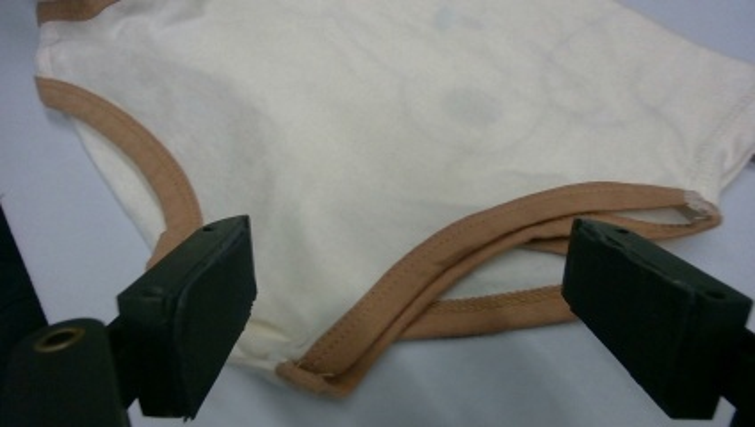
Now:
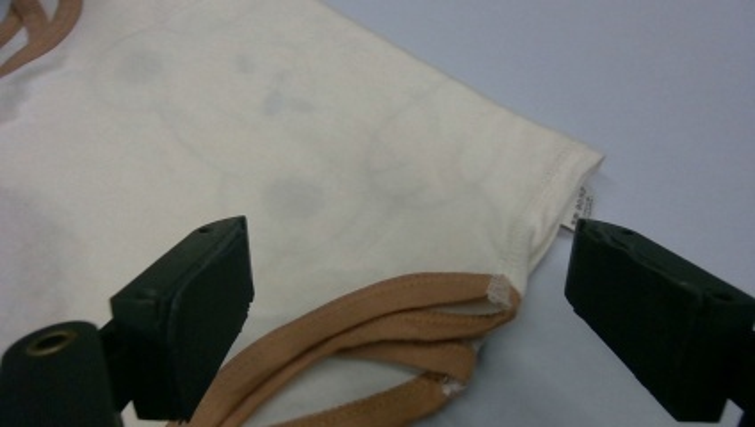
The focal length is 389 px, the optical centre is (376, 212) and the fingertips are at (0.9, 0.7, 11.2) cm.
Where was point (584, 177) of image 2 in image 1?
out of view
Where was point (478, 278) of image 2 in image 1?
[668, 190]
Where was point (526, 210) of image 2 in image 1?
[715, 135]
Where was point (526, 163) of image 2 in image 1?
[713, 91]
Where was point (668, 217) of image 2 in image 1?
out of view
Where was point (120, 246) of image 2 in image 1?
[313, 132]
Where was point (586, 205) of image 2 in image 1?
out of view
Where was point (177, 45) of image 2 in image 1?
out of view
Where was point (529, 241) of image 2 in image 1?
[721, 162]
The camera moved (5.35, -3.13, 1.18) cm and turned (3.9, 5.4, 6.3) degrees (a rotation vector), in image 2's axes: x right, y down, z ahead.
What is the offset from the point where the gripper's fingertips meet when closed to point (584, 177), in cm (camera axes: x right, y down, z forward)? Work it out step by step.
Match in image 1: out of view, so can't triangulate
Depth ≈ 15.5 cm
Right of the camera = (x - centre x) * depth / focal length = (584 - 376) * 15.5 / 389 = 8.3 cm
Down from the camera = (y - centre y) * depth / focal length = (177 - 212) * 15.5 / 389 = -1.4 cm
From the fingertips = (right, down, depth) - fingertips = (8.3, -1.4, 15.5) - (0.9, 0.7, 11.2) = (7.4, -2.1, 4.3) cm
Between the fingers? no
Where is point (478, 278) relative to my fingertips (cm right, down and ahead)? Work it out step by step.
Match in image 1: (668, 190)
Lens distortion: small
Without the rotation = (668, 190) rotated by (-3.9, -5.4, -6.3) degrees = (611, 189)
Parallax in x = 611 - 478 = 133 px
Pixels from centre = 611 - 376 = 235 px
Depth = (focal length * move right - pixels from centre * move ahead) / parallax = (389 * 5.35 - 235 * 1.18) / 133 = (2081.15 - 277.3) / 133 = 1803.85 / 133 = 13.6 cm
Right of the camera = (x - centre x) * depth / focal length = (478 - 376) * 13.6 / 389 = 3.6 cm
Down from the camera = (y - centre y) * depth / focal length = (278 - 212) * 13.6 / 389 = 2.3 cm
From the fingertips = (right, down, depth) - fingertips = (3.6, 2.3, 13.6) - (0.9, 0.7, 11.2) = (2.7, 1.6, 2.4) cm
Between the fingers? no
